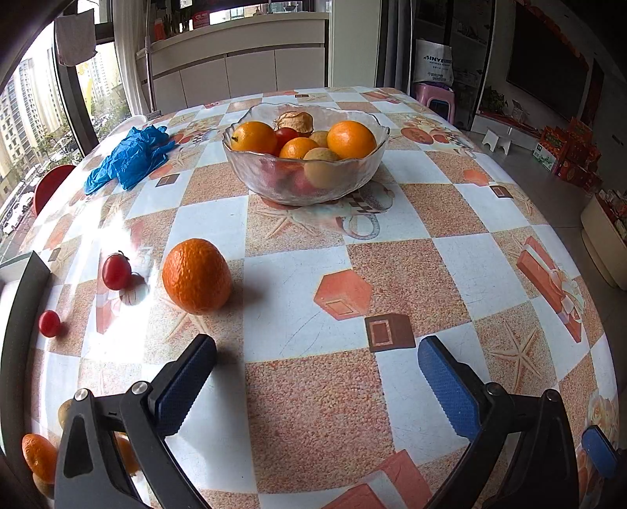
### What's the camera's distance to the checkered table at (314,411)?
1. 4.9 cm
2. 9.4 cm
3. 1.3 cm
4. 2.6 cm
2.

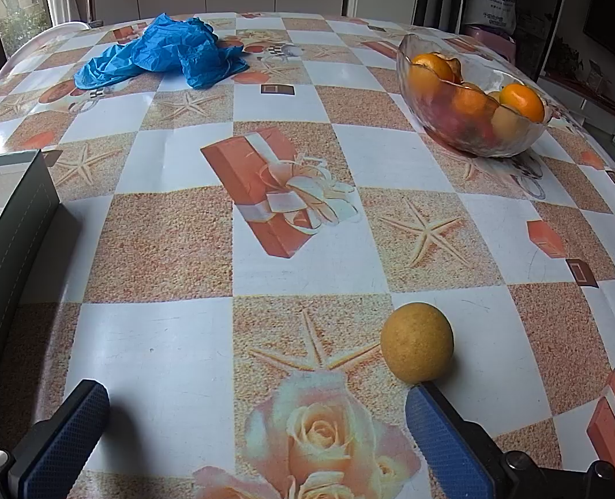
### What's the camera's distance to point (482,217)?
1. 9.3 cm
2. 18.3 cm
2.

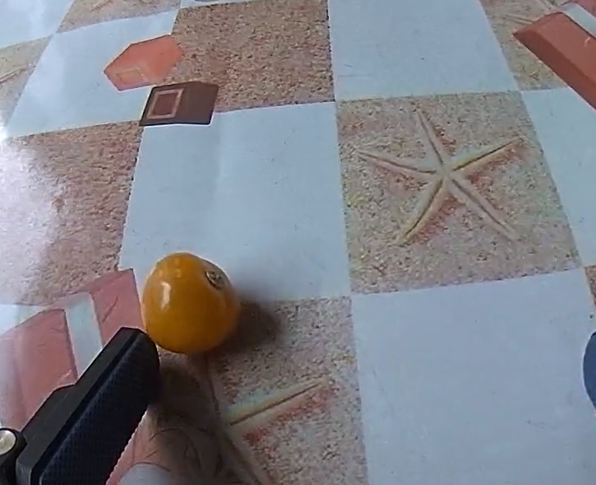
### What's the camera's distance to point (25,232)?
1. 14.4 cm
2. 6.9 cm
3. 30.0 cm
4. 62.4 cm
1.

